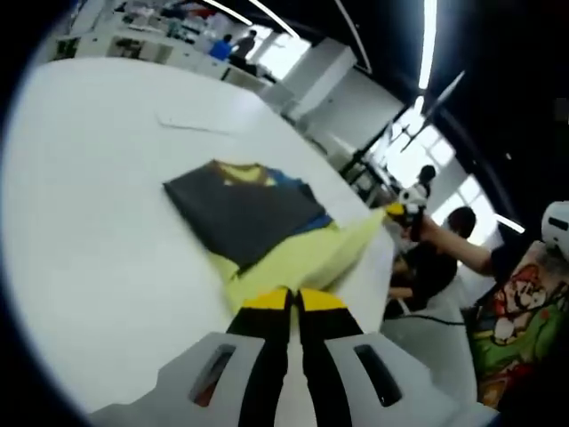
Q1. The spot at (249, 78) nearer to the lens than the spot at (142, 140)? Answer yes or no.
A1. no

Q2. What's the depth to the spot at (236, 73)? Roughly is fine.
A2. I'd say 2.06 m.

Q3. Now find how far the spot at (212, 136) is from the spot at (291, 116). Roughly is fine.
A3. Around 3.86 m, point to point.

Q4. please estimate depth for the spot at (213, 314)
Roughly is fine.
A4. Close to 0.16 m.

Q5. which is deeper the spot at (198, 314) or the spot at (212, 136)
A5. It would be the spot at (212, 136).

